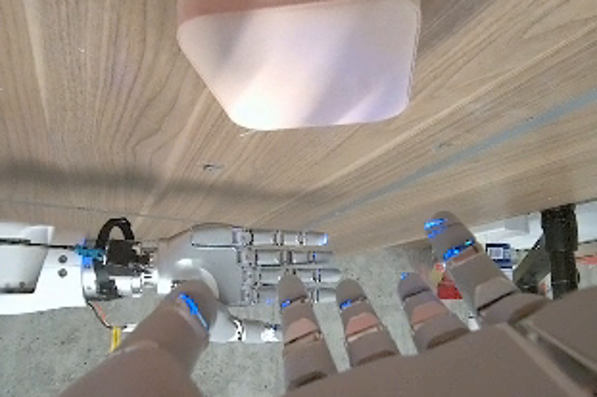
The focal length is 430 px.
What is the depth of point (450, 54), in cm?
26.2
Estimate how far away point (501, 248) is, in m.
1.005
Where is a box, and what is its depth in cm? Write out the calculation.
Position in the image: (294, 4)
Edges: (177, 7), (419, 7)
Size in pixels = 419 - 177 = 242 px
Actual size ~ 9.1 cm
Distance = focal length * actual size / size in pixels = 430 * 9.1 / 242 = 16.2 cm
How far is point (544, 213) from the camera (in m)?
0.644
